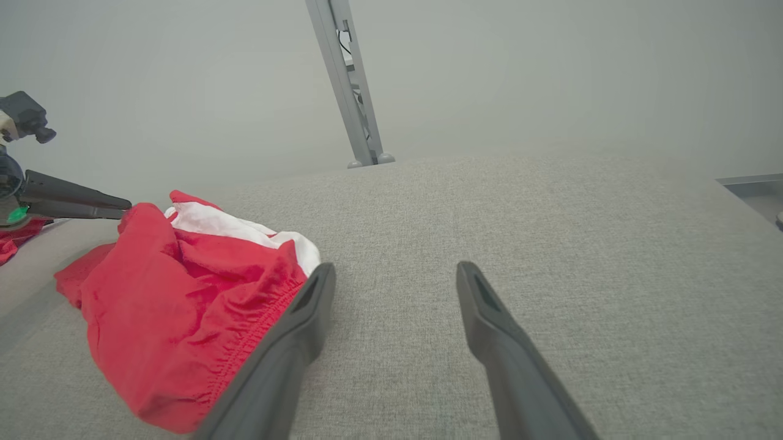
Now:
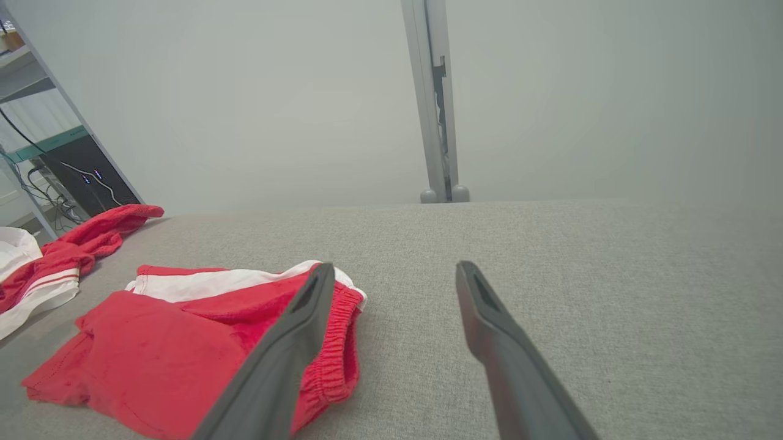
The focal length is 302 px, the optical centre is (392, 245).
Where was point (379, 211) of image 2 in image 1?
[291, 182]
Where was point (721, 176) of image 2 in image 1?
[615, 124]
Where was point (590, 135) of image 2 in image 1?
[497, 95]
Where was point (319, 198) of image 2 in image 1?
[244, 184]
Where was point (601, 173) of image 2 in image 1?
[512, 131]
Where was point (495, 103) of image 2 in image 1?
[405, 69]
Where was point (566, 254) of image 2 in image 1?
[459, 196]
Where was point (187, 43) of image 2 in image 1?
[68, 26]
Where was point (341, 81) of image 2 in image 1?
[245, 55]
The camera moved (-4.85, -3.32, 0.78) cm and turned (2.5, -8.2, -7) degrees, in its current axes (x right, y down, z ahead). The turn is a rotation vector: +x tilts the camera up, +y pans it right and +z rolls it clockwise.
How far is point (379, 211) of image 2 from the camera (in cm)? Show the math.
In image 1: (291, 182)
Lens distortion: small
Corrected for the turn = (291, 182) rotated by (-2.5, 8.2, 7) degrees = (345, 189)
Shift in x = 345 - 379 = -34 px
Pixels from centre = 345 - 392 = -47 px
Depth = (focal length · move right - pixels from centre · move ahead) / shift = (302 · (-4.85) - (-47) · 0.78) / (-34) = (-1464.7 - (-36.66)) / (-34) = -1428.04 / (-34) = 42.0 cm
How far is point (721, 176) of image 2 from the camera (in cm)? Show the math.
In image 1: (615, 124)
Lens distortion: too large to triangulate
Estimated depth ≈ 52.8 cm
